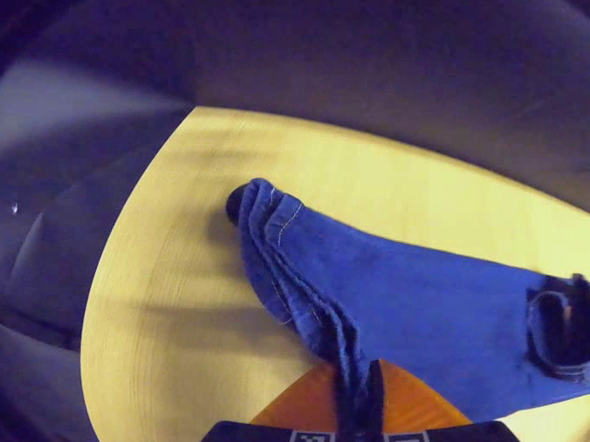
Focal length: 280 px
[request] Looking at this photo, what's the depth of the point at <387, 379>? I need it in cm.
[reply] ~9.7 cm
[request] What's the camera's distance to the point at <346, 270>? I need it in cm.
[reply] ~21.8 cm
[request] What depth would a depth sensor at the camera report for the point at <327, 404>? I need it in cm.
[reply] ~8.1 cm
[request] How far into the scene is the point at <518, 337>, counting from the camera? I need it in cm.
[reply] ~17.8 cm
